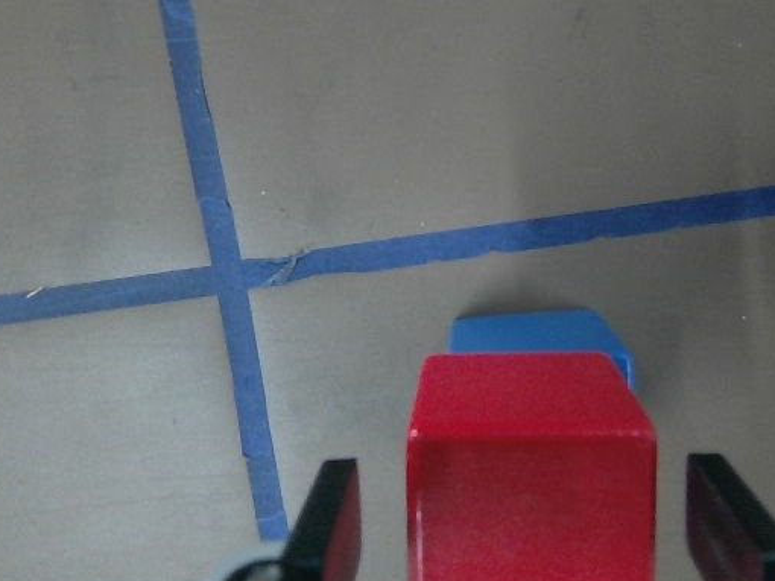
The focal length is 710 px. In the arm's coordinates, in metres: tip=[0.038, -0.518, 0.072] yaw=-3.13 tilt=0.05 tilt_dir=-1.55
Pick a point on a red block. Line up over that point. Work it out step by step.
Red block: pixel (531, 475)
Spot straight below the gripper: (520, 485)
Offset right in the picture ≈ 0.001 m
Offset up in the picture ≈ 0.011 m
Picture right, in the arm's axes = (cos(yaw), sin(yaw)) = (cos(-3.13), sin(-3.13)) = (-1.000, -0.012)
Picture up, in the arm's axes = (-sin(yaw), cos(yaw)) = (0.012, -1.000)
Move = offset right · picture right + offset up · picture up = 0.001 · (-1.000, -0.012) + 0.011 · (0.012, -1.000) = (-0.001, -0.011) m
Target = tip + move = (0.038, -0.518) + (-0.001, -0.011) = (0.037, -0.529) m
Length of the move = √((-0.001)² + (-0.011)²) = 0.011 m
Lined up to begin with (within 0.02 m)? 0.011 < 0.02, so yes
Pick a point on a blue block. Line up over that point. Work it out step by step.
Blue block: pixel (540, 330)
Spot straight below the gripper: (520, 485)
Offset right in the picture ≈ 0.010 m
Offset up in the picture ≈ 0.024 m
Picture right, in the arm's axes = (cos(yaw), sin(yaw)) = (cos(-3.13), sin(-3.13)) = (-1.000, -0.012)
Picture up, in the arm's axes = (-sin(yaw), cos(yaw)) = (0.012, -1.000)
Move = offset right · picture right + offset up · picture up = 0.010 · (-1.000, -0.012) + 0.024 · (0.012, -1.000) = (-0.010, -0.024) m
Target = tip + move = (0.038, -0.518) + (-0.010, -0.024) = (0.028, -0.542) m
Length of the move = √((-0.010)² + (-0.024)²) = 0.026 m
Lined up to begin with (within 0.02 m)? 0.026 ≥ 0.02, so no
